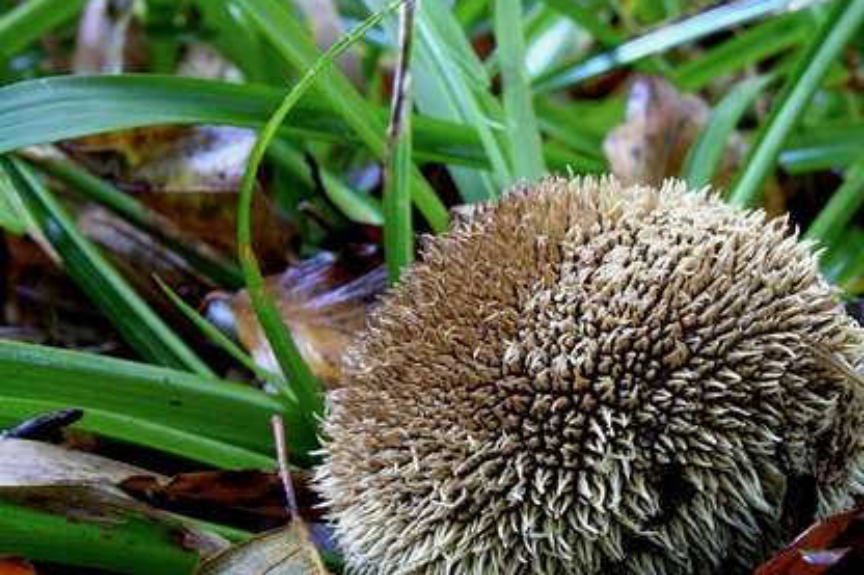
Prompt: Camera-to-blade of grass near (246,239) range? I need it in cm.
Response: 16.9

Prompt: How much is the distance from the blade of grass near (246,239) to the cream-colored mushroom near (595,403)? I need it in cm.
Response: 3.7

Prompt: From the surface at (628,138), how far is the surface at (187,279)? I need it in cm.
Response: 5.9

